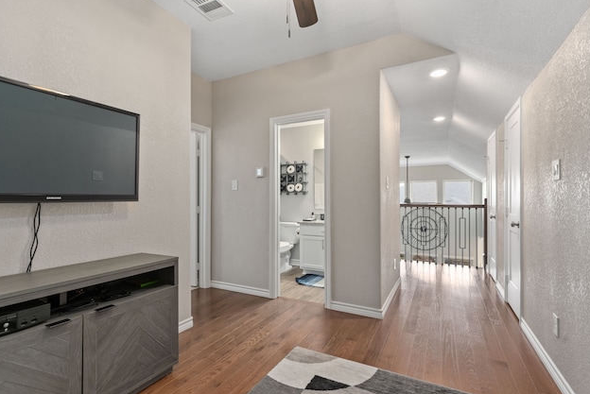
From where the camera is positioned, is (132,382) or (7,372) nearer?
(7,372)

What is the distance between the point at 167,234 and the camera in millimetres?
2504

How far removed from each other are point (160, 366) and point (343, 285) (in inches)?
71.8

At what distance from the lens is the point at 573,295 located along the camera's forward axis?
1702 mm

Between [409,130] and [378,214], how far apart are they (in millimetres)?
3368

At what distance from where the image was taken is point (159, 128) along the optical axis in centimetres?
244

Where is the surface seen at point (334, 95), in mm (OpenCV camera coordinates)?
(410, -1064, 3173)

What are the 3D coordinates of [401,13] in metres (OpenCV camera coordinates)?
(0.88, -1.53, 2.51)

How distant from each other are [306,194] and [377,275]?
253cm

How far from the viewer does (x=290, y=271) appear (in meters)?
4.88

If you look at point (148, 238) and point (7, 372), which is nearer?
point (7, 372)

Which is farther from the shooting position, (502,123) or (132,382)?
(502,123)

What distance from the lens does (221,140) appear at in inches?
151

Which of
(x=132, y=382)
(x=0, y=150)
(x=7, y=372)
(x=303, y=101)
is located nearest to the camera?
(x=7, y=372)

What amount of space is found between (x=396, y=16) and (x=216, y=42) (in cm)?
171

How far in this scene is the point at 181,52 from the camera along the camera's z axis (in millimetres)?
2636

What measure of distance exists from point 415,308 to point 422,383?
1423 millimetres

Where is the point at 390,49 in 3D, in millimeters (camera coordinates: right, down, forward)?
(912, -1419, 2907)

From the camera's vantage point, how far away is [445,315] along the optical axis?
3.05 m

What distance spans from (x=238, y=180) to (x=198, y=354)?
6.64 ft

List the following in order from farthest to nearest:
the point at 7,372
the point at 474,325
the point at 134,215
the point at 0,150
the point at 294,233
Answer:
the point at 294,233, the point at 474,325, the point at 134,215, the point at 0,150, the point at 7,372

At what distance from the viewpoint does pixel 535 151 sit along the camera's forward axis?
2387 mm

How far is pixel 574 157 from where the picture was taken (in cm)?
169
